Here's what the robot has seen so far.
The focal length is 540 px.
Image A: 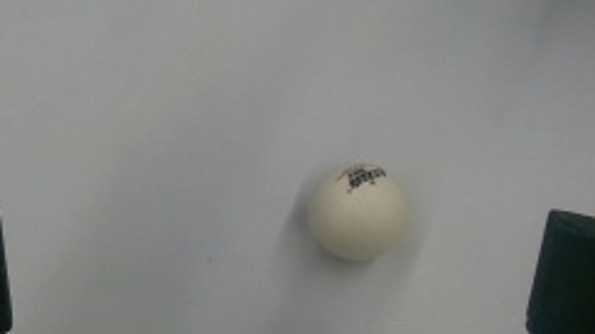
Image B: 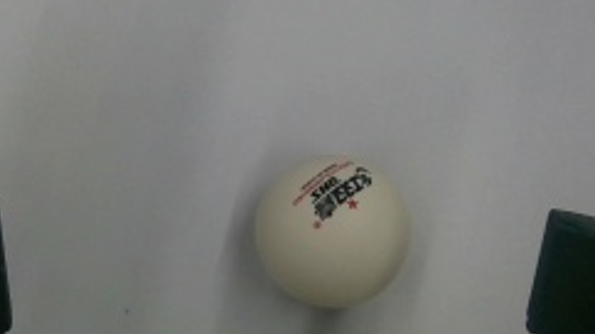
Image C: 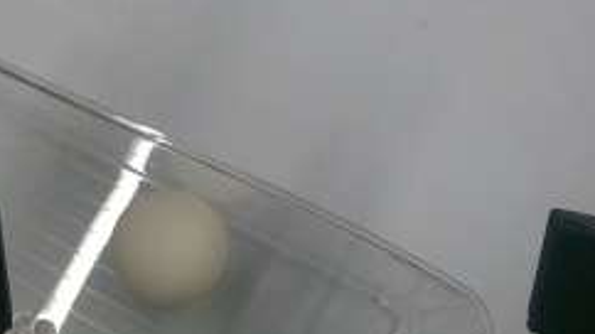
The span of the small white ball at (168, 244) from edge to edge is 4.0 centimetres.
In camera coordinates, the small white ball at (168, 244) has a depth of 18.2 centimetres.
